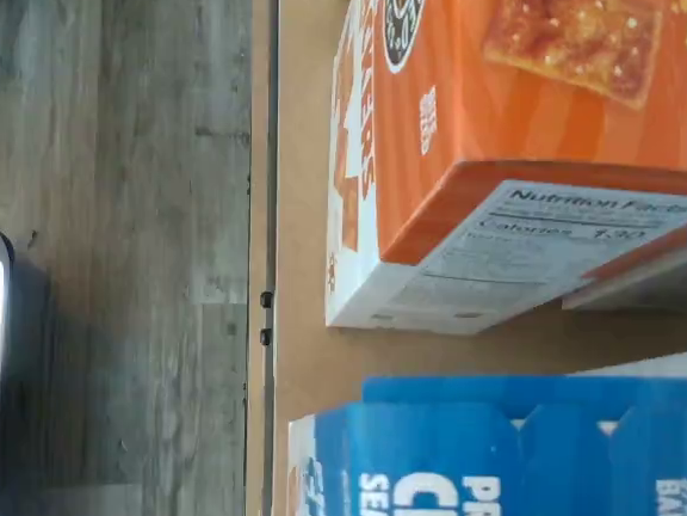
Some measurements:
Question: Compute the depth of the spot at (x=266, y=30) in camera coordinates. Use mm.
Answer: 1105 mm

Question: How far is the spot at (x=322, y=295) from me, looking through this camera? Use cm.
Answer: 34 cm

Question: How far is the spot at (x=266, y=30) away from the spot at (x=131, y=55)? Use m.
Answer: 0.21 m

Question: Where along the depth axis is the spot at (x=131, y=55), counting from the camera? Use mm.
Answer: 1129 mm

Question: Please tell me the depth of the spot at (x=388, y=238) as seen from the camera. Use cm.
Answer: 20 cm

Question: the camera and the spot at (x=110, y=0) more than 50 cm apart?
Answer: yes

